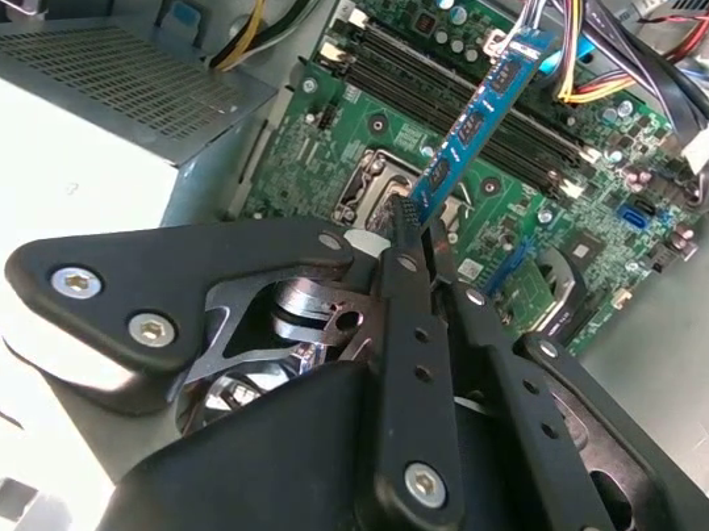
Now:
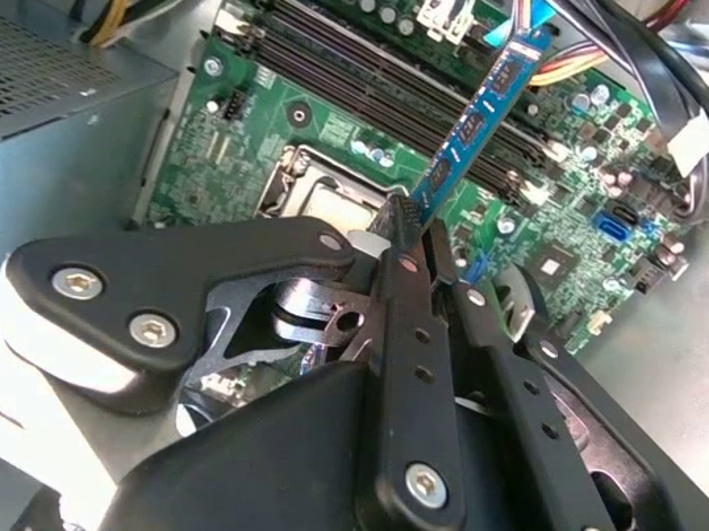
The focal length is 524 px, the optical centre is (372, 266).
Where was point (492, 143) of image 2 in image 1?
[535, 148]
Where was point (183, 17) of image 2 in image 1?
[285, 47]
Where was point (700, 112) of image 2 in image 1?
[707, 124]
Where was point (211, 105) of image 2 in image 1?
[309, 117]
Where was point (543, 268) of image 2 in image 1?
[575, 252]
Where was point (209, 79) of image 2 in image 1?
[306, 96]
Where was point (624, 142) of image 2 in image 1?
[644, 147]
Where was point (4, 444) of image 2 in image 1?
on the gripper
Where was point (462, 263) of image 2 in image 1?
[508, 247]
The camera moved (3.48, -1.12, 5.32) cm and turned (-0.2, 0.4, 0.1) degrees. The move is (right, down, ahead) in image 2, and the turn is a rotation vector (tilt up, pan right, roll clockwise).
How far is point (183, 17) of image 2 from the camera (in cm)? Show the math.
In image 1: (285, 47)
Lens distortion: small
With the camera's turn undone = (285, 47) rotated by (0.2, -0.4, -0.1) degrees = (281, 45)
Disparity in x = 281 - 183 = 98 px
Pixels from centre = 281 - 372 = -91 px
Depth = (focal length × move right - pixels from centre × move ahead) / disparity = (524 × 3.48 - (-91) × 5.32) / 98 = (1823.52 - (-484.12)) / 98 = 2307.64 / 98 = 23.5 cm
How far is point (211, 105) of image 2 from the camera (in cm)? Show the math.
In image 1: (309, 117)
Lens distortion: small
With the camera's turn undone = (309, 117) rotated by (0.2, -0.4, -0.1) degrees = (305, 115)
Disparity in x = 305 - 211 = 94 px
Pixels from centre = 305 - 372 = -67 px
Depth = (focal length × move right - pixels from centre × move ahead) / disparity = (524 × 3.48 - (-67) × 5.32) / 94 = (1823.52 - (-356.44)) / 94 = 2179.96 / 94 = 23.2 cm
